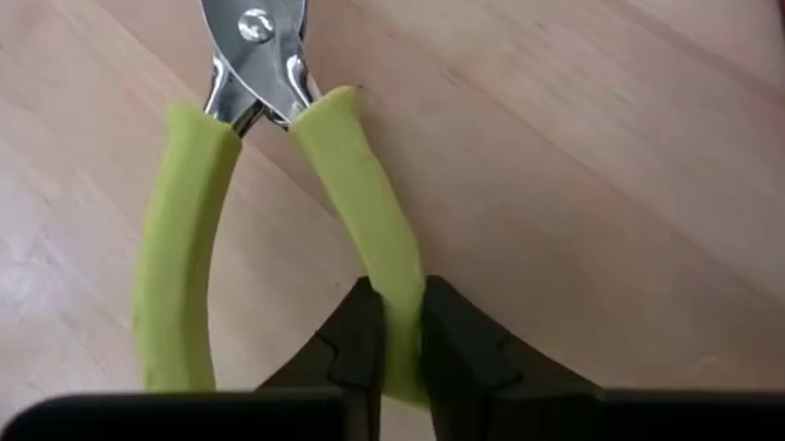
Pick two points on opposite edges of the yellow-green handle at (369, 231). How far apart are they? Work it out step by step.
Real size ≈ 5.9 cm
Endpoints: (321, 99), (417, 362)
Size in the image = √((417 − 321)² + (362 − 99)²) = 280 px
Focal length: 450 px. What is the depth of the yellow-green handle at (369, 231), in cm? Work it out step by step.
Distance from the camera = focal length × real size / size in the image = 450 × 5.9 / 280 = 9.5 cm
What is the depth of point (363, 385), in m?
0.060
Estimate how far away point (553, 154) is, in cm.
9.7
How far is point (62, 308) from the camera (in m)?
0.149
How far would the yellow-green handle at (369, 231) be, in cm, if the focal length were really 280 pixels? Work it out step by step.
Distance from the camera = focal length × real size / size in the image = 280 × 5.9 / 280 = 5.9 cm
